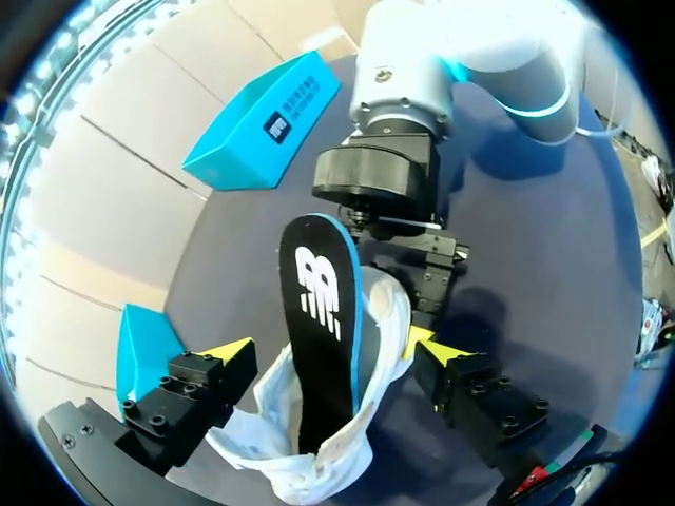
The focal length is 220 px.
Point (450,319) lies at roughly 19.6 cm from the camera.
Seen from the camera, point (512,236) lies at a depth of 18.7 cm.
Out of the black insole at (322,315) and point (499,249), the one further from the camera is point (499,249).
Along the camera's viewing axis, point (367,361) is 13.8 cm out.
